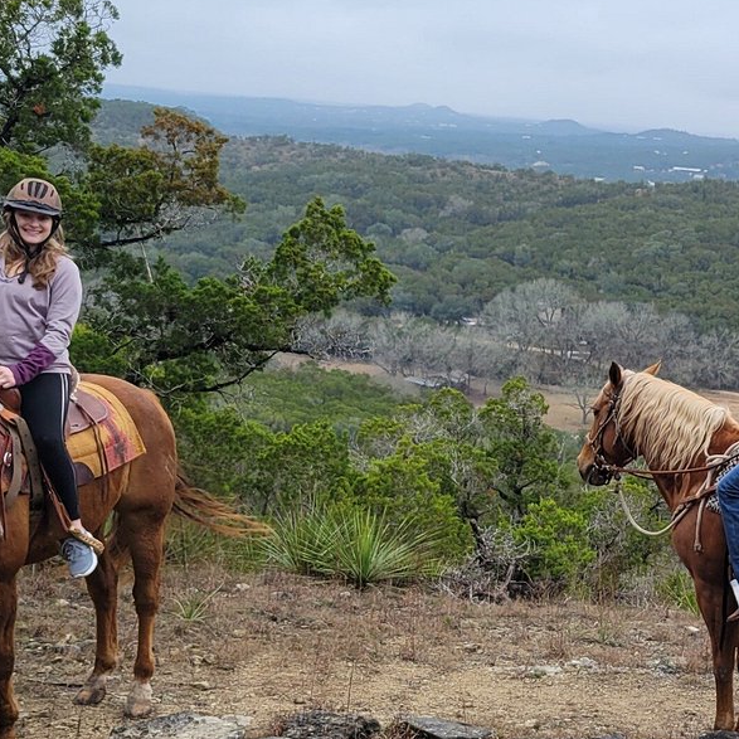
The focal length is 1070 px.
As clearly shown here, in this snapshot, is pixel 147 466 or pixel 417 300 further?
pixel 417 300

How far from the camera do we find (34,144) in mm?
12668

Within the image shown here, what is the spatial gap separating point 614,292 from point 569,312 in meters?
5.70

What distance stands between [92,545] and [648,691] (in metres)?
3.80

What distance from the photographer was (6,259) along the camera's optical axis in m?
5.68

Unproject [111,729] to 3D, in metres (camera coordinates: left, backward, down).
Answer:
(1.43, -6.11, 2.01)

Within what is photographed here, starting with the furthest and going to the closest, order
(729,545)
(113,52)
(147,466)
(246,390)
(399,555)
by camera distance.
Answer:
(246,390), (113,52), (399,555), (147,466), (729,545)

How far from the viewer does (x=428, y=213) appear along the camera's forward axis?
68.5m

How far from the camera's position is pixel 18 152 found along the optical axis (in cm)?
1174

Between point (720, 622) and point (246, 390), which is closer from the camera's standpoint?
point (720, 622)

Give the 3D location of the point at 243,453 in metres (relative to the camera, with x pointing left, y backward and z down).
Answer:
(1.47, -12.81, 1.00)

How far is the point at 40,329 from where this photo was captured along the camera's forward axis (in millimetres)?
5718

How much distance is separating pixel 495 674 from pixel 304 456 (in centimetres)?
586

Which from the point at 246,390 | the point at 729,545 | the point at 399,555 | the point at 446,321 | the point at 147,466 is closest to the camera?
the point at 729,545

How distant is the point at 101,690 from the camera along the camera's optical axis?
6.58 meters

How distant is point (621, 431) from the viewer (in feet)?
20.8

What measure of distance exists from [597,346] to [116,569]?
38.7 metres

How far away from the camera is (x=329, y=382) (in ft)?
115

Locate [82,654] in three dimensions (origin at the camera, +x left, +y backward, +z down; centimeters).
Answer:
(195, -752, 195)

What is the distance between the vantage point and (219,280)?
13107mm

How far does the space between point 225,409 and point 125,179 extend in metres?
2.95

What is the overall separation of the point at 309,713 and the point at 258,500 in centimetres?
736

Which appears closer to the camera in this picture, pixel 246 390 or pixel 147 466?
pixel 147 466
